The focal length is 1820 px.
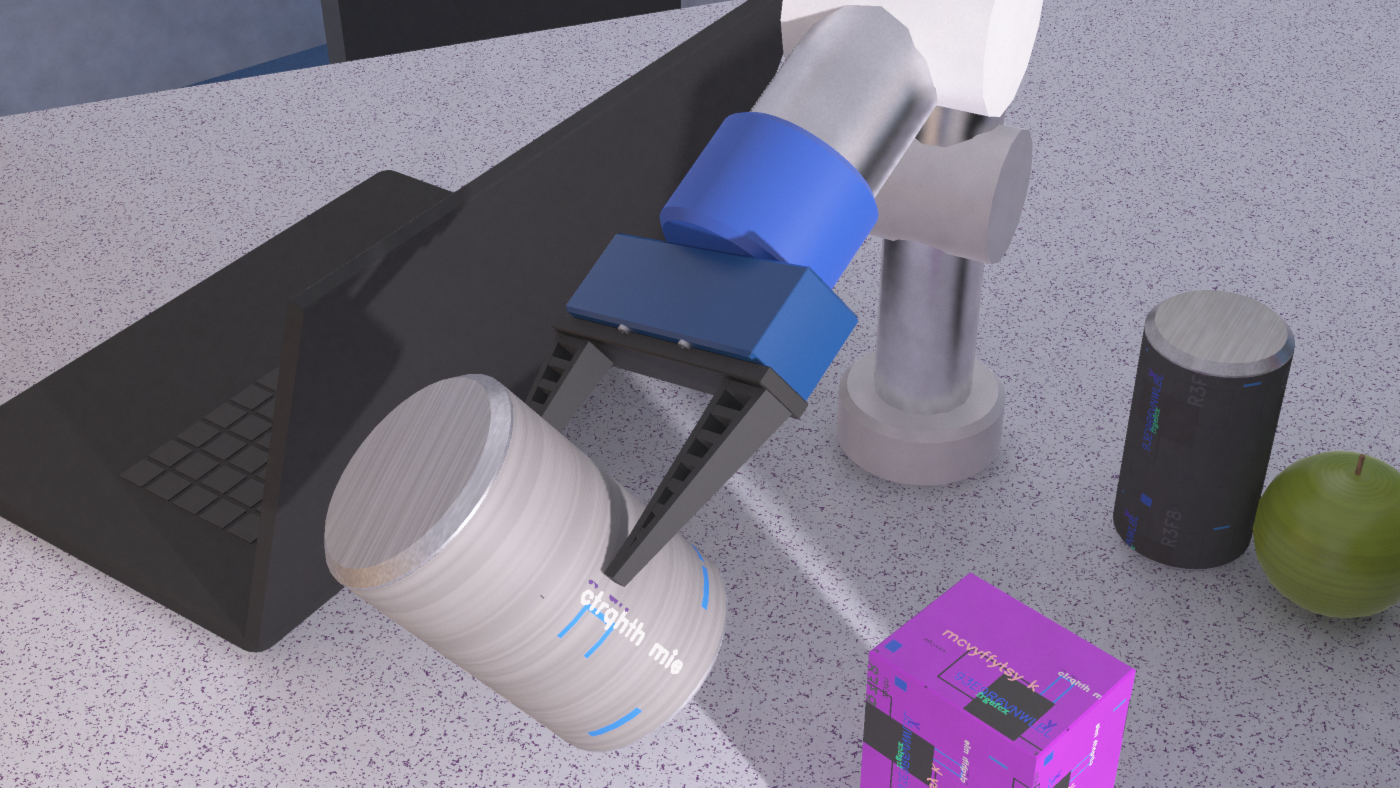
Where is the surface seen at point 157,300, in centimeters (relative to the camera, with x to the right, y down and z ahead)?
(-31.6, -5.4, 106.1)

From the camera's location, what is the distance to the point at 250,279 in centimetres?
105.6

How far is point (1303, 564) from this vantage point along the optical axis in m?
0.807

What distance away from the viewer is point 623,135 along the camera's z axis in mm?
819

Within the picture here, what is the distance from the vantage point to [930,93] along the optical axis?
59.0 centimetres

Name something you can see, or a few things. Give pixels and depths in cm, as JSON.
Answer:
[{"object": "laptop", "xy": [366, 337], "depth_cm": 72.0}]

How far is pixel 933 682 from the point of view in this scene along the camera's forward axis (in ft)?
2.074

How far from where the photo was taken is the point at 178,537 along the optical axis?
874mm

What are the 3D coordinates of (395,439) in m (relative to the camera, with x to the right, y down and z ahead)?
(-0.091, 0.014, 0.543)

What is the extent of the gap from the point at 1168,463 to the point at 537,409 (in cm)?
35.4

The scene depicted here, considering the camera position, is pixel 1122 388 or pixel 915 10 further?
pixel 1122 388

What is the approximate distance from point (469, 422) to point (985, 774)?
231 mm

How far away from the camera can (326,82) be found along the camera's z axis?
1282 mm

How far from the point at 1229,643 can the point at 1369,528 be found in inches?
3.22

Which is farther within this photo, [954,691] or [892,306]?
[892,306]

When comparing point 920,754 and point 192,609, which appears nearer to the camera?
point 920,754

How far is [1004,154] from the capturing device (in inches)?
32.24

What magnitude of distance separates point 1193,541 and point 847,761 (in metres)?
0.204
